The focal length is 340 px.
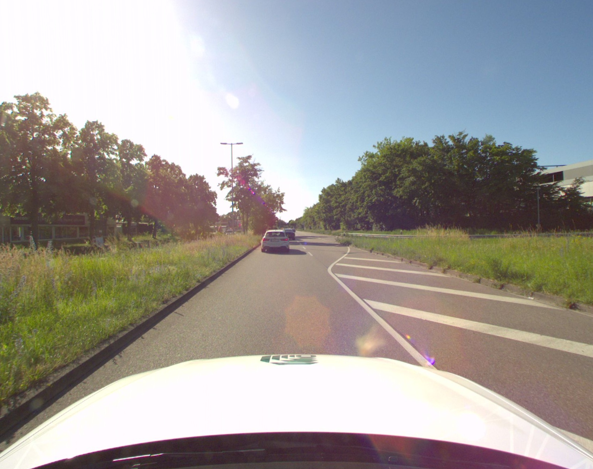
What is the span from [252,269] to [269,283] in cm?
325

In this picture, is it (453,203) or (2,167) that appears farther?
(453,203)

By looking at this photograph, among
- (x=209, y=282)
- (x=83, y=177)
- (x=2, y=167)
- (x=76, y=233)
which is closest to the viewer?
(x=209, y=282)

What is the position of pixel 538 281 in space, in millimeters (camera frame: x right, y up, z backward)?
(5274, -1008, -7702)

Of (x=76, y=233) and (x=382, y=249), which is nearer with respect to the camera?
(x=382, y=249)

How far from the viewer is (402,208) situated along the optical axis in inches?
1840

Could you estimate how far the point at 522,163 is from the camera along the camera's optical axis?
36.0m

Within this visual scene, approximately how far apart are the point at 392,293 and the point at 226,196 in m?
37.9

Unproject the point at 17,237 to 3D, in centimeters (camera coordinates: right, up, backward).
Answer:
(-3381, -36, -3998)

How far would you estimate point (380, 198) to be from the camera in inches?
1985

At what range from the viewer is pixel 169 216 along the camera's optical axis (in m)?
69.0

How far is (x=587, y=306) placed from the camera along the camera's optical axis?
6.26m

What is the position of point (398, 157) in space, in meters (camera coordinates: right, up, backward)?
(14.54, 11.01, -49.51)

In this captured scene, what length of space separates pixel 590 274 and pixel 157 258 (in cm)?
1141

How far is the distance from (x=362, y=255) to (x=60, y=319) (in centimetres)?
1568

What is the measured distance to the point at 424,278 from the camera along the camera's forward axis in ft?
33.2

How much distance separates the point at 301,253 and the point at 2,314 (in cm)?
1681

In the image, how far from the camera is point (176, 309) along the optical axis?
6439 millimetres

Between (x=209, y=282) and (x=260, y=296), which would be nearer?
(x=260, y=296)

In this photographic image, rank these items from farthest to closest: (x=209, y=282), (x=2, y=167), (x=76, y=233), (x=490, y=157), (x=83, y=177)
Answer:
(x=76, y=233)
(x=490, y=157)
(x=83, y=177)
(x=2, y=167)
(x=209, y=282)

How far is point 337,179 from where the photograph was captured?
257ft

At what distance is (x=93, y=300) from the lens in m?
5.76

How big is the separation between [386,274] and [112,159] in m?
41.5
